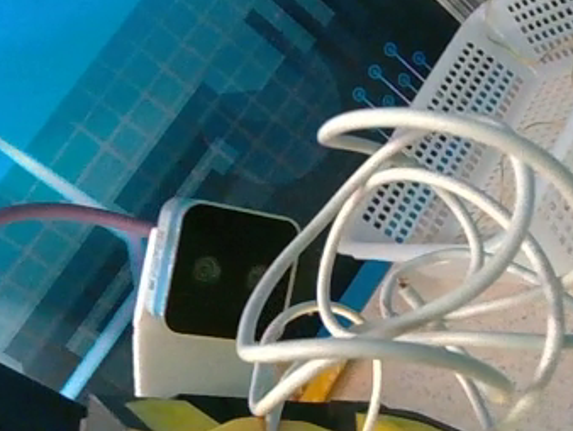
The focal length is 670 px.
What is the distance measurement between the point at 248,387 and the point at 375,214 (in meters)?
0.492

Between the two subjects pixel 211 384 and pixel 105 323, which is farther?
pixel 105 323

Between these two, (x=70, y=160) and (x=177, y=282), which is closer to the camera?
(x=177, y=282)

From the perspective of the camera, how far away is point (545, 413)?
18.75 inches

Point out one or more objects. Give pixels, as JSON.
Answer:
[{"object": "thin white looped cable", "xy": [467, 246]}]

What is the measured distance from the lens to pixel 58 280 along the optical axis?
0.731 m

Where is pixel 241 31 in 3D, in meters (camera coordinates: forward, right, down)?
(0.786, -0.054, -0.219)

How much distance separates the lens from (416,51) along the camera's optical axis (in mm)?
868

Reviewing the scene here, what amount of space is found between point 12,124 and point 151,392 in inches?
22.86

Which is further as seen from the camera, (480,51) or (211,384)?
(480,51)

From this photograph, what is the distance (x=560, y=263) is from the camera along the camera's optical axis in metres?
0.505

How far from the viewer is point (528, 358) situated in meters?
0.520

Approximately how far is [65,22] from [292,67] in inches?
10.56

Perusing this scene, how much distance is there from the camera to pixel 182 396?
0.204m

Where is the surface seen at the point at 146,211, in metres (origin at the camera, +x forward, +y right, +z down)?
(0.759, -0.161, -0.005)

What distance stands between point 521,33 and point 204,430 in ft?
2.308

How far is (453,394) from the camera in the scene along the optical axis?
0.562 m

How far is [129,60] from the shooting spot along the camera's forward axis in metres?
0.744
